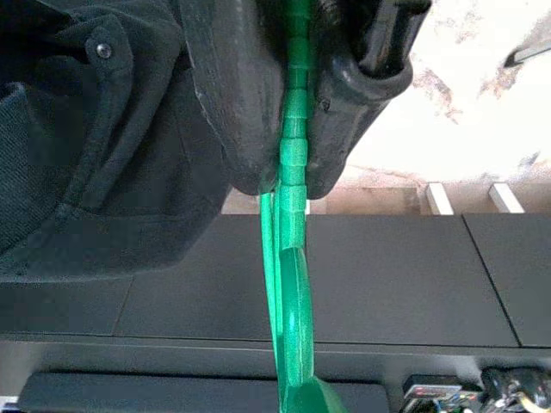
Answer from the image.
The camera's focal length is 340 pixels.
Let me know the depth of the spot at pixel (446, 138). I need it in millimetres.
Close to 937 millimetres.
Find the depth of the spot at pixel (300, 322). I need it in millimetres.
Roughly 75 millimetres.
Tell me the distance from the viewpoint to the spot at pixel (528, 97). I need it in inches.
Roughly 33.3 inches from the viewpoint.
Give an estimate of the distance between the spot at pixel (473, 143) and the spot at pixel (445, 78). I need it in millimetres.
My estimate is 226 millimetres.
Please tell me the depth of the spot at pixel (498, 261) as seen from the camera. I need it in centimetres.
Roughly 71.7 centimetres from the viewpoint.
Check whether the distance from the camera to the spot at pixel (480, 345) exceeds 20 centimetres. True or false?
True.
